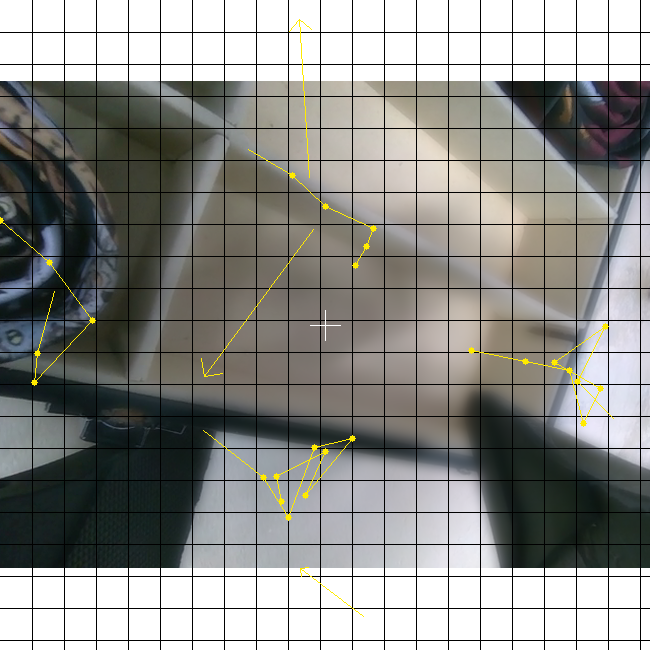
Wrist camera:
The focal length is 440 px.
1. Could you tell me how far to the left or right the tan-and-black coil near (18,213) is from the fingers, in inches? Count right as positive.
-2.0
